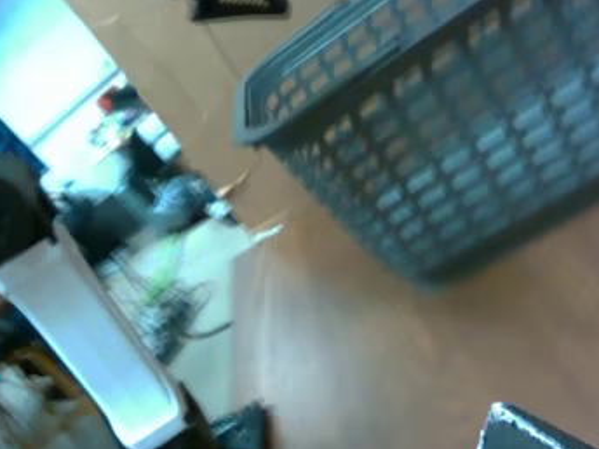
Between the point at column 256, row 30 and the point at column 594, row 124, the one lying at greater depth is the point at column 256, row 30.
Seen from the camera, the point at column 342, row 113 lies at a depth of 20.4 in.
Relative to the camera, the point at column 507, row 234 sits at a depth of 24.5 in.
The photo places the point at column 521, row 368 at a depth of 21.2 in.
As far as I can tell, the point at column 368, row 404 is 23.3 in from the camera.
The point at column 507, row 253 sits 25.3 in from the camera.
